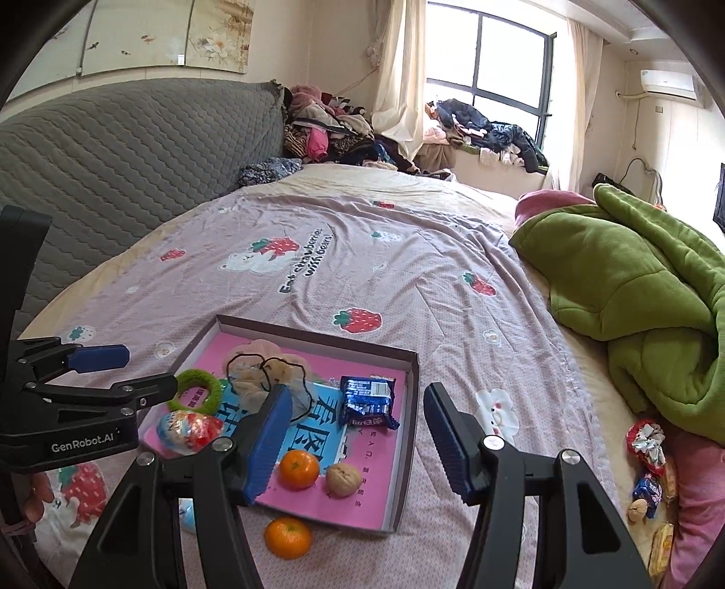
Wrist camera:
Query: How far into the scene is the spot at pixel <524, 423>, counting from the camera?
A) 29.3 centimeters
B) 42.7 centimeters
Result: A
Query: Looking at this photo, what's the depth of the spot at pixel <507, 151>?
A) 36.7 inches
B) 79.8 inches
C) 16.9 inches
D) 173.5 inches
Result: B
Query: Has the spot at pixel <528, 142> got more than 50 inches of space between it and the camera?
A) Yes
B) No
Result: A
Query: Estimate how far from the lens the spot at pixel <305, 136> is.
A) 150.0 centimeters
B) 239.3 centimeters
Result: A
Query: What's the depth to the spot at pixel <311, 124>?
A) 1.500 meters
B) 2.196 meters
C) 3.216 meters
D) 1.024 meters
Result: A
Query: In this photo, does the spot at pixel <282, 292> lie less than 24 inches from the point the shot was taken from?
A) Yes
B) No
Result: A
